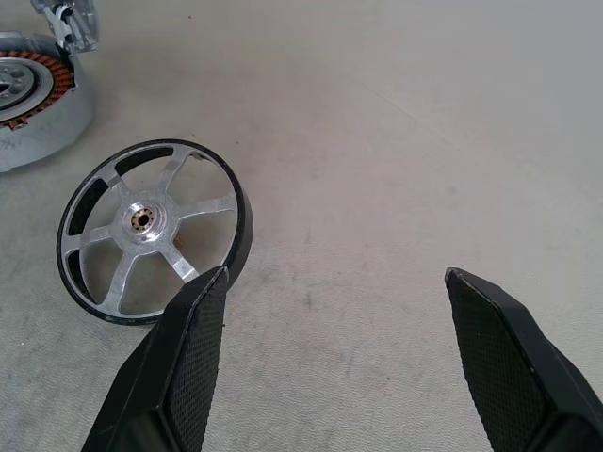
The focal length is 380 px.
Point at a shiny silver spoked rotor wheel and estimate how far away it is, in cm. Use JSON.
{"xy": [143, 228], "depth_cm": 14.9}
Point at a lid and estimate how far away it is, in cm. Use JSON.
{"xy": [72, 18], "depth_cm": 18.7}
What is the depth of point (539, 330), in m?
0.07
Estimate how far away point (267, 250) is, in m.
0.18
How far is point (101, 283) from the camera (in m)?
0.16
